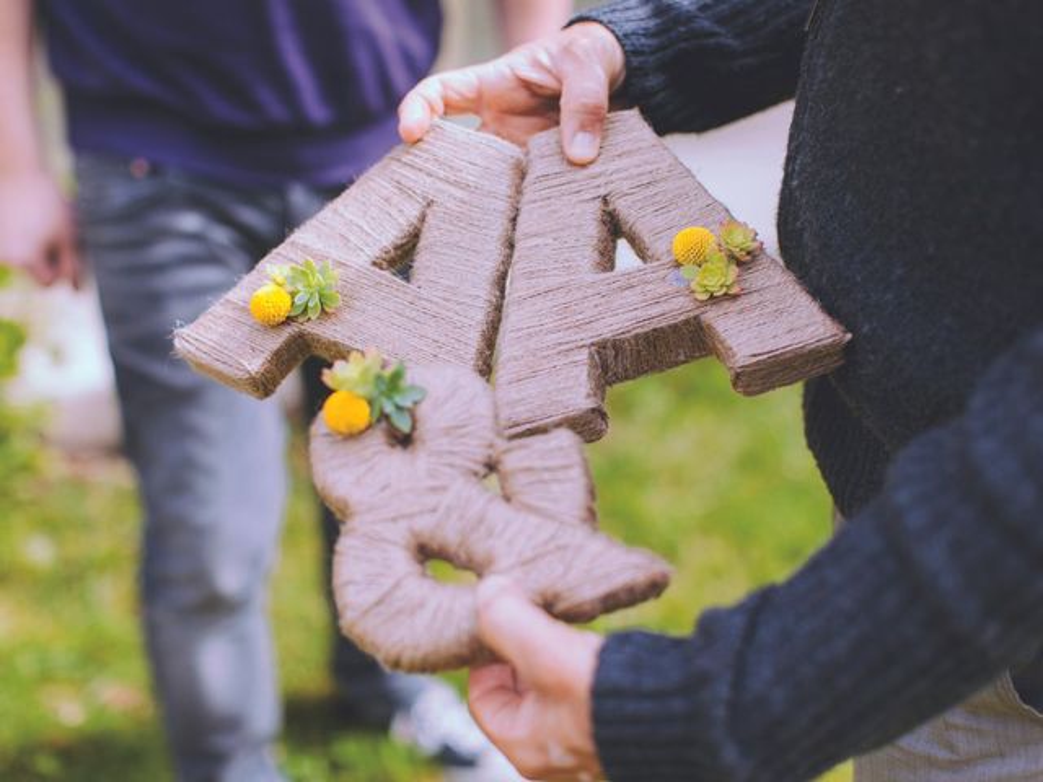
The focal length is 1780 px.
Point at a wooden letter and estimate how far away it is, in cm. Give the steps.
Position in the image: (465, 525)
Edge pixels: (321, 496), (667, 567)
Span in pixels = sqrt((667 - 321)^2 + (567 - 496)^2) = 353 px
Real span: about 17.8 cm
Distance from the camera = focal length * real span / span in pixels = 1780 * 17.8 / 353 = 89.8 cm
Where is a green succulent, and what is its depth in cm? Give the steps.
Position in the image: (377, 386)
Edge pixels: (334, 362), (411, 409)
Span in pixels = sqrt((411 - 334)^2 + (409 - 362)^2) = 90 px
Real span: about 4.7 cm
Distance from the camera = focal length * real span / span in pixels = 1780 * 4.7 / 90 = 93.0 cm
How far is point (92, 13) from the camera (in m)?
1.343
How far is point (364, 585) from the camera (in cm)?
88.7
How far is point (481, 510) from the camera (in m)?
0.905
